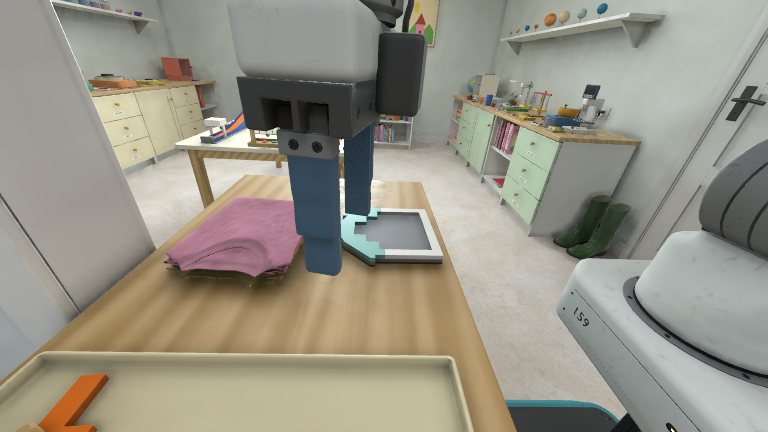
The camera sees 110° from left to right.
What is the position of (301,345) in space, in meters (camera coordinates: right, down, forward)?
(-0.095, 0.149, 0.313)

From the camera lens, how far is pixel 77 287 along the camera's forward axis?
33.6 centimetres

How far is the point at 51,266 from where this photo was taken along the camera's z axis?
1.008 feet

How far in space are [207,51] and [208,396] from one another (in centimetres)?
481.1

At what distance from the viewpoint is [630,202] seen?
1778 mm

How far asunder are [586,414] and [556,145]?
4.969ft

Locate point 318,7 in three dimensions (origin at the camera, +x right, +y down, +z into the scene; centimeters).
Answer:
(-2.1, -6.8, 8.8)

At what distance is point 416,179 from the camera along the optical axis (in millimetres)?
2969

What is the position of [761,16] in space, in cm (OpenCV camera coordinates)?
(165.4, -87.4, 119.3)

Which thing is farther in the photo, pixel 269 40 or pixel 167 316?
pixel 167 316

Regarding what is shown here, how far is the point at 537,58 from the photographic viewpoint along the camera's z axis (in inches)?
112.62

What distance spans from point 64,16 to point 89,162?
145.35 inches

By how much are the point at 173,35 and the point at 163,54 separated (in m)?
0.299

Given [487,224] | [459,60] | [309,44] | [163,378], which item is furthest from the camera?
[459,60]

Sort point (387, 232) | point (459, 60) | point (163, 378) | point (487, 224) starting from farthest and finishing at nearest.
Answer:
point (459, 60), point (487, 224), point (387, 232), point (163, 378)

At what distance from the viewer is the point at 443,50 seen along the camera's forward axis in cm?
380.9

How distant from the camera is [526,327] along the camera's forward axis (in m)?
1.315

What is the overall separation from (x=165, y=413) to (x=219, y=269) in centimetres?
17.1

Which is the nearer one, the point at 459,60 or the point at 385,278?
the point at 385,278

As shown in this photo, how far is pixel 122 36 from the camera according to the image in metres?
3.011

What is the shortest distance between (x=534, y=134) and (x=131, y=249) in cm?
225.3

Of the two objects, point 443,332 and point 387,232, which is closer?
point 443,332

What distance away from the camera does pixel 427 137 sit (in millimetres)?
4375
